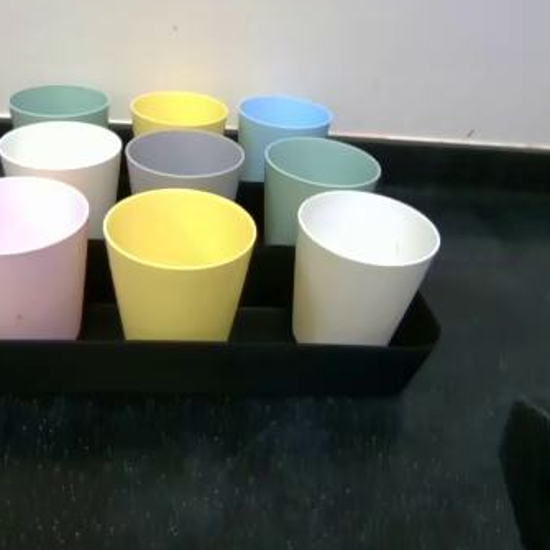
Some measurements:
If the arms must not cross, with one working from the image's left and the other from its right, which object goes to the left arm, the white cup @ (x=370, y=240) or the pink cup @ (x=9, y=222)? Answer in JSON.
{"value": "the pink cup"}

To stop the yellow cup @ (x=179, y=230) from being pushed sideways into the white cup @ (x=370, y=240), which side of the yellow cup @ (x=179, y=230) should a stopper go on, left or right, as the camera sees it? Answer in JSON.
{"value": "right"}

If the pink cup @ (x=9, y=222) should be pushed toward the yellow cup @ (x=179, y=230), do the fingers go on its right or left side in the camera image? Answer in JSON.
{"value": "left"}

